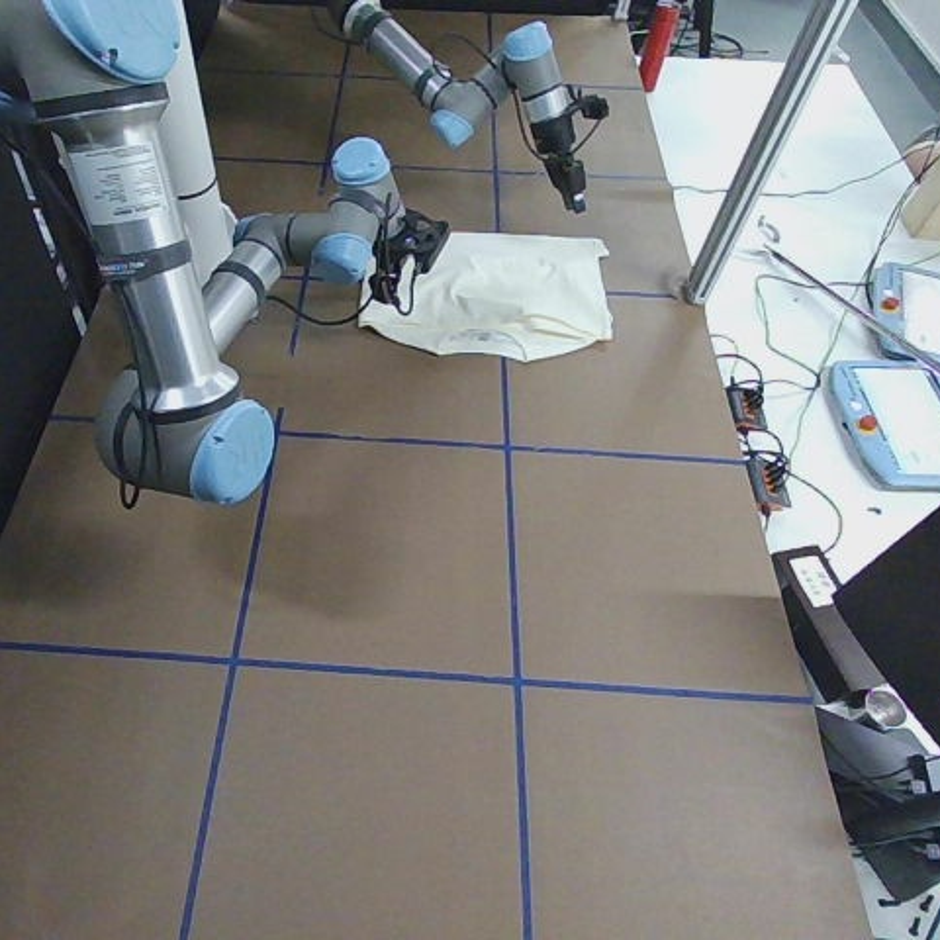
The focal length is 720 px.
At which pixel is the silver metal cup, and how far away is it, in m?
(884, 707), 1.062 m
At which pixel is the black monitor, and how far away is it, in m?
(929, 606), 0.861 m
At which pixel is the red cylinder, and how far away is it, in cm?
(662, 30), 196.3 cm
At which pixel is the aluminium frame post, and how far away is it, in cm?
(798, 85), 107.3 cm
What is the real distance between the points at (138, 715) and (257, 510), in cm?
34.8
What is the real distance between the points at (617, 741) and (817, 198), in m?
1.546
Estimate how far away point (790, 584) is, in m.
1.125
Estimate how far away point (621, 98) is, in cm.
188.2
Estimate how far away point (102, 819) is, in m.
0.906
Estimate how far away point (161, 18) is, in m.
0.610
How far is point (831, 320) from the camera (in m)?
1.560
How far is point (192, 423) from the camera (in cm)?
74.8
